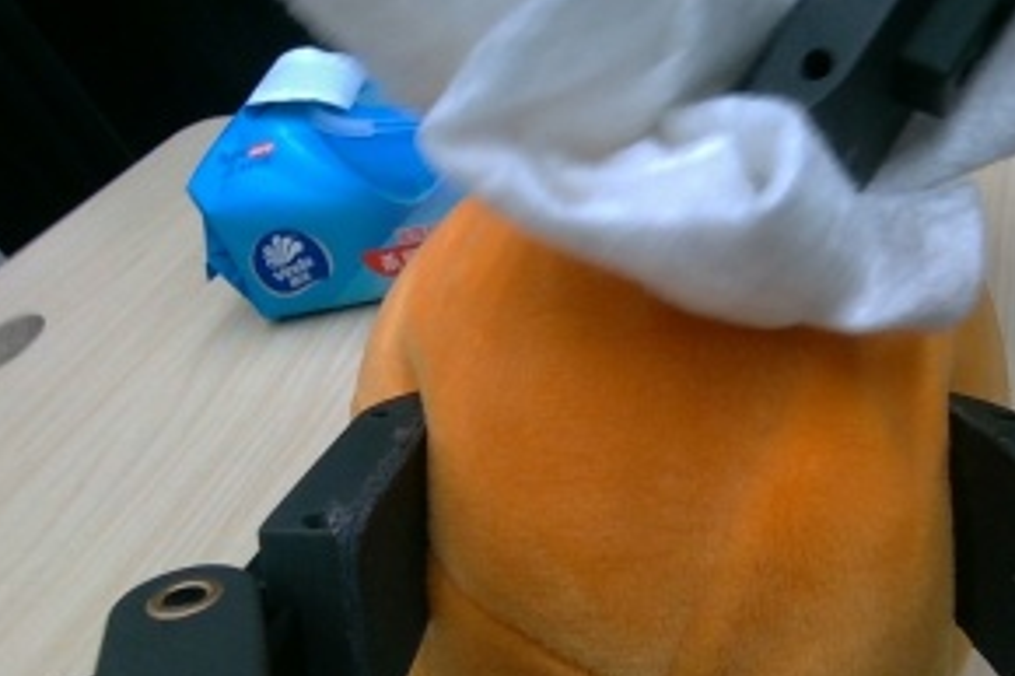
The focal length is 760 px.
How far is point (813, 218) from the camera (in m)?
0.062
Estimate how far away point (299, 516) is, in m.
0.069
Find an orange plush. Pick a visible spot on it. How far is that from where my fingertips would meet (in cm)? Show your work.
Where the fingertips would meet: at (649, 356), depth ≈ 10.8 cm
Orange plush: at (691, 653), depth ≈ 7.4 cm
Ahead = object depth − fingertip depth = 7.4 − 10.8 = -3.4 cm
Right of the fingertips ≈ 0.3 cm
Down from the fingertips ≈ 3.0 cm
Total distance = √(ahead² + right² + down²) = √((-3.4)² + 0.3² + 3.0²) = 4.5 cm
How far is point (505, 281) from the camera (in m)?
0.083
